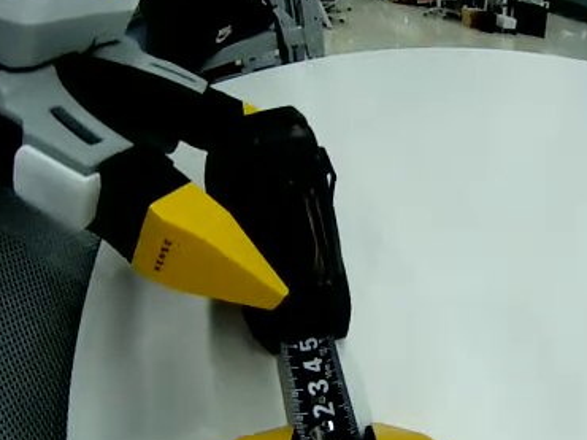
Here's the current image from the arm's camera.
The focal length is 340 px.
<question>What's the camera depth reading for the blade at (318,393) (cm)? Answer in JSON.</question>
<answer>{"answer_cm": 11.3}</answer>
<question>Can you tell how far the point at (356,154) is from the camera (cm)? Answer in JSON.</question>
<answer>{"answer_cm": 24.8}</answer>
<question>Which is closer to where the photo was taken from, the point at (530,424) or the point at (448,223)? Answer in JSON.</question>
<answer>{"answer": "point at (530,424)"}</answer>
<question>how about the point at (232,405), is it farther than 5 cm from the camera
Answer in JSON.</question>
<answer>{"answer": true}</answer>
